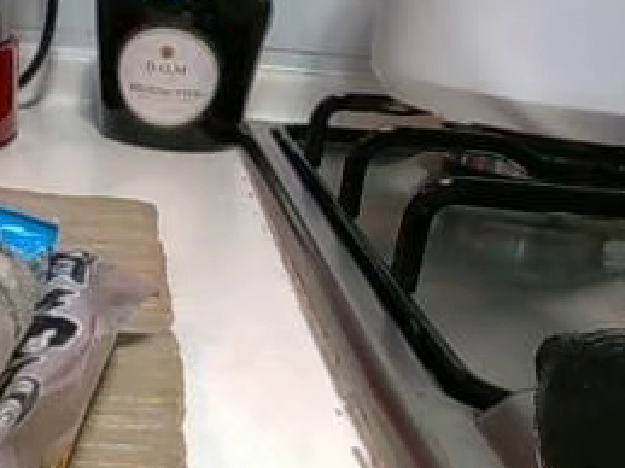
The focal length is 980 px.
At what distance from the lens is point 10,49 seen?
484 mm

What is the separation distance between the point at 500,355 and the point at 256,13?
12.56 inches

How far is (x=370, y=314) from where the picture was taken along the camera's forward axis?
288mm

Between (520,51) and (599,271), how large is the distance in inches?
4.41

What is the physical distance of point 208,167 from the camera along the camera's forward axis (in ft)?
1.67

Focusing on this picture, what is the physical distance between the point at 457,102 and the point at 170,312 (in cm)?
20.0

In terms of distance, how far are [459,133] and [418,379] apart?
0.23 metres

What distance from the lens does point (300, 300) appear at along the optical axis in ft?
1.07

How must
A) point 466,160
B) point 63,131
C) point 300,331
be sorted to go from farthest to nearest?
point 63,131
point 466,160
point 300,331

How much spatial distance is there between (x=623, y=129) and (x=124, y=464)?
0.965 ft

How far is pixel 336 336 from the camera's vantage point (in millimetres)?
293

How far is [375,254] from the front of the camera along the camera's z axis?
342 millimetres

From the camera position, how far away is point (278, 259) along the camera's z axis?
37.1 centimetres

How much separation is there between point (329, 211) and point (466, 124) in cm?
8.8

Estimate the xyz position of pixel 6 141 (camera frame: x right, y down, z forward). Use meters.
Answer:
(-0.164, -0.050, 0.505)

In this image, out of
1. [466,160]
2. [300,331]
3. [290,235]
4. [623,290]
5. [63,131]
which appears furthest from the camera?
[63,131]

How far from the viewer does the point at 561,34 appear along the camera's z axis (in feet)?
1.37

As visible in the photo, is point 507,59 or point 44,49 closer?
point 507,59

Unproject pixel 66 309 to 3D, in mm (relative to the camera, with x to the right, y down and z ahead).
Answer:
(-51, 16, 196)

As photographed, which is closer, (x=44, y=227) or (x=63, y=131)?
(x=44, y=227)

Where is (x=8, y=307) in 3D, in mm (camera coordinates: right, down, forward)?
(-53, 13, 163)

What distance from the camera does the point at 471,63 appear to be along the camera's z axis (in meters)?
0.43

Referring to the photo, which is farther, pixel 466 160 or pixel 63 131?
pixel 63 131
